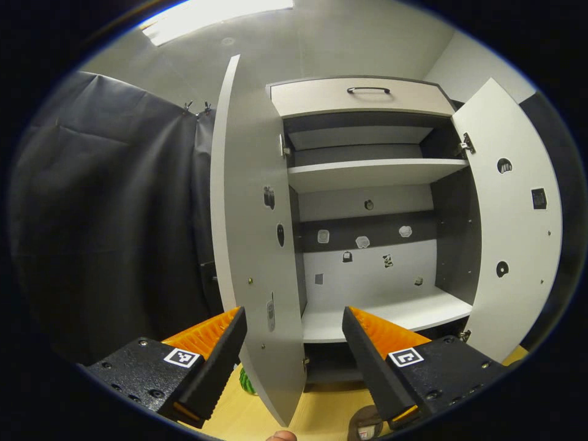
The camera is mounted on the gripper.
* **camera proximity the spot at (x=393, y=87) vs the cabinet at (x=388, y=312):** the spot at (x=393, y=87)
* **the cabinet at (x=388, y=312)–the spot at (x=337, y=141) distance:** 61 cm
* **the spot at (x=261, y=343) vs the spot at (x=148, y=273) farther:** the spot at (x=148, y=273)
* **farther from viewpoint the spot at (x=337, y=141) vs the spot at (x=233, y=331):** the spot at (x=337, y=141)
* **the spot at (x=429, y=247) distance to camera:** 56 cm
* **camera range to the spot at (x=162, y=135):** 56 cm
